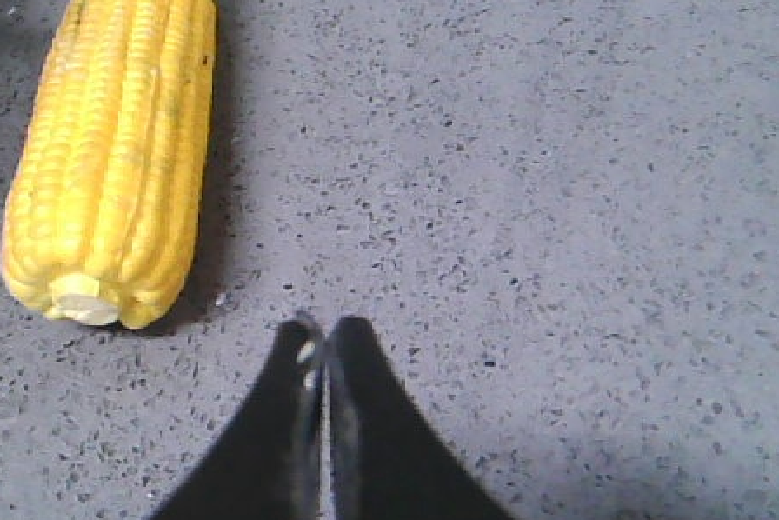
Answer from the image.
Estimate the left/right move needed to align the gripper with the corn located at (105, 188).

2.1 in left

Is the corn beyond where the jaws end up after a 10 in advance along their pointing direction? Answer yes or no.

no

